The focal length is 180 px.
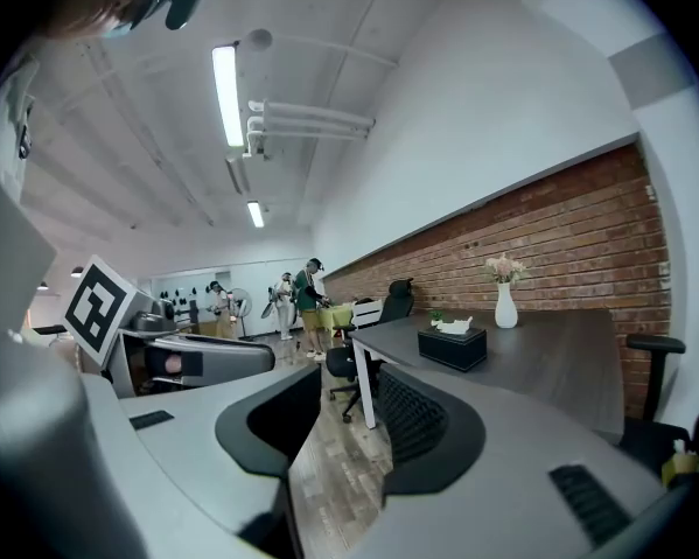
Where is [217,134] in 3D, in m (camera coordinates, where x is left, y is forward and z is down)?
(1.827, 1.669, -1.988)

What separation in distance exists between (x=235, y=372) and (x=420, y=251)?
5.246 feet

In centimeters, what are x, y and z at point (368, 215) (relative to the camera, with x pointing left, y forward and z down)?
(-22.3, 203.4, -77.2)

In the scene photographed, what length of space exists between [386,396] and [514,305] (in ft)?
2.871

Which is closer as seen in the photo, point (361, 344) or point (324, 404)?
point (361, 344)

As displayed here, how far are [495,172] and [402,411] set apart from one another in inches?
45.83

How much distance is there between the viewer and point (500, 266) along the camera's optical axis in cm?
59.9

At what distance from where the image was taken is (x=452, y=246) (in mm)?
1192

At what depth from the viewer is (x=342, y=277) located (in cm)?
355.1

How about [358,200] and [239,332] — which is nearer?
[358,200]

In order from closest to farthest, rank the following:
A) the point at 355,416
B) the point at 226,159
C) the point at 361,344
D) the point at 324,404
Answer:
the point at 361,344 → the point at 355,416 → the point at 324,404 → the point at 226,159

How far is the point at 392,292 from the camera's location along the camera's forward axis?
1.683 m

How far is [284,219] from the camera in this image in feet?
15.085

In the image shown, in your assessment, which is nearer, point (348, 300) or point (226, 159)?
point (226, 159)

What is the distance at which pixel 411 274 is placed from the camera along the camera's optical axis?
1.660 meters

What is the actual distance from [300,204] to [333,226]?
1.278m

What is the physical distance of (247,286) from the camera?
443.3cm

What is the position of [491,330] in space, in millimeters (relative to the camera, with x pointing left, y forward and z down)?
(-636, 646, 232)

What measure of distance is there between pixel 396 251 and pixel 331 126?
1555 millimetres

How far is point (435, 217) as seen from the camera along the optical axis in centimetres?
114.8

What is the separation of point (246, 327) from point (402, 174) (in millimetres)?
4897

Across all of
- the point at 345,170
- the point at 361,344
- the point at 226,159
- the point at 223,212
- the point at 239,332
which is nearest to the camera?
the point at 361,344

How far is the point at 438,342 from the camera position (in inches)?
20.39
